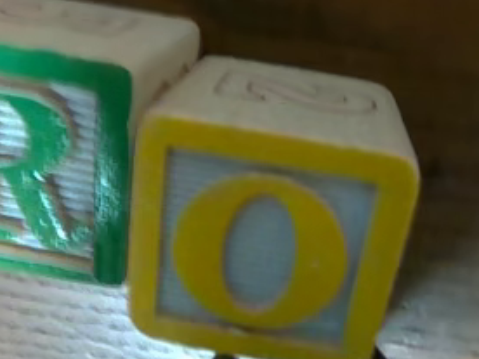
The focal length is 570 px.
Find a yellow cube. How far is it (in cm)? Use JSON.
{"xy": [278, 170], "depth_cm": 5.9}
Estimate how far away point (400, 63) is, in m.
0.083
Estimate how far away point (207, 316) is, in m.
0.066
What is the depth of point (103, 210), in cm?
6.3
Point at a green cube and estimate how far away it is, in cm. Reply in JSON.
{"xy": [13, 78], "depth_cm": 5.7}
